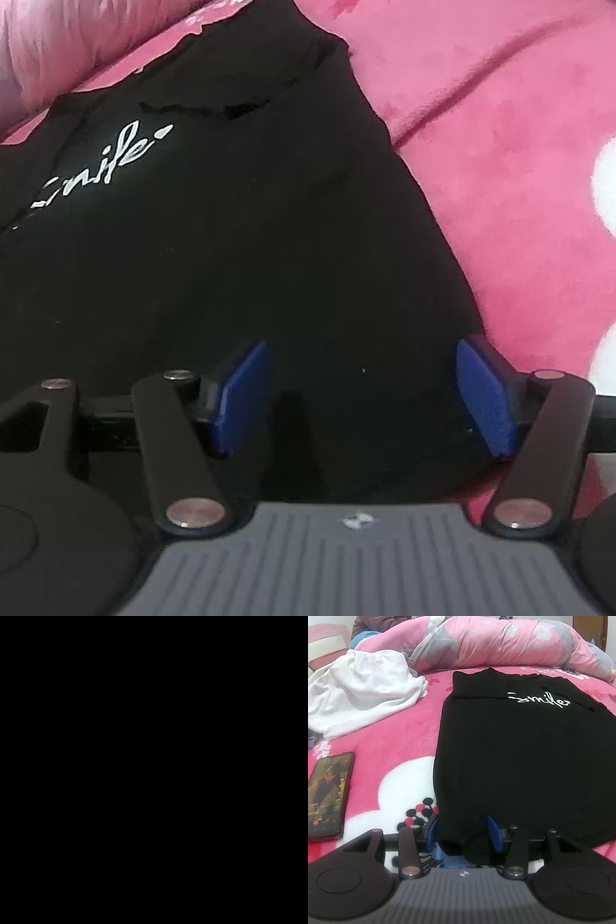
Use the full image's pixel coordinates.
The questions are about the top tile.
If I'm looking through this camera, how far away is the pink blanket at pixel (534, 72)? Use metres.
0.244 metres
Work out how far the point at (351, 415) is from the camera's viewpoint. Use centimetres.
14.8 centimetres
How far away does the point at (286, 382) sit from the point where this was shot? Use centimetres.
16.8 centimetres
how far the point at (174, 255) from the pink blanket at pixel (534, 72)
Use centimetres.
20.0 centimetres
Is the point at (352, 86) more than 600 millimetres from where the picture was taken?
no
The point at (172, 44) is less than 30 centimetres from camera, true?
no
